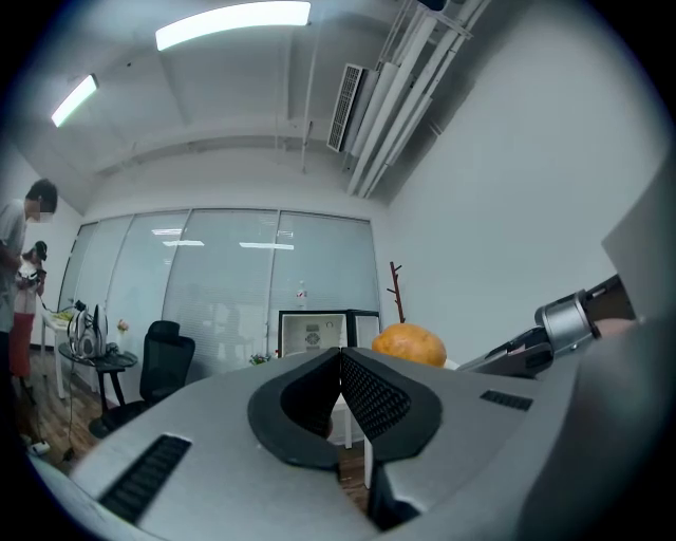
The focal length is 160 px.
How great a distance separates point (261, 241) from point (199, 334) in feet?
3.392

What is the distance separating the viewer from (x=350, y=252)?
1670mm

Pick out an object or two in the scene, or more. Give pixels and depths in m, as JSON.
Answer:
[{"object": "fridge", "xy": [314, 330], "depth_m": 1.052}, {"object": "food", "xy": [409, 346], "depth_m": 0.158}]

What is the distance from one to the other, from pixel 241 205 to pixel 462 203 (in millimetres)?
2051

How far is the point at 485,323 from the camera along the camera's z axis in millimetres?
752

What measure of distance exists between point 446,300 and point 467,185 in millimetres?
866

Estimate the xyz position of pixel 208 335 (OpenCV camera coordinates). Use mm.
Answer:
(-1124, 562, 1078)

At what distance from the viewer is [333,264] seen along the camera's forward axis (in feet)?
5.169

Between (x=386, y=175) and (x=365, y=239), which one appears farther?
(x=386, y=175)

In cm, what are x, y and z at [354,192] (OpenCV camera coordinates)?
(18.4, -100.4, 194.9)

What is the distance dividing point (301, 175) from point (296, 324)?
5.872ft

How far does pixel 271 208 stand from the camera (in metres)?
1.589

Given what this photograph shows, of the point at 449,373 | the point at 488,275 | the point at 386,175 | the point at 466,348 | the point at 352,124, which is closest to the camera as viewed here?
the point at 449,373

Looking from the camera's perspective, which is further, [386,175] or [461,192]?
[386,175]

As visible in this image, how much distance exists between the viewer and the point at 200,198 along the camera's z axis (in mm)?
1422

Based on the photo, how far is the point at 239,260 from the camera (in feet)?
4.434

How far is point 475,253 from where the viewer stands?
853mm

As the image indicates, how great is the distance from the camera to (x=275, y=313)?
1293 millimetres
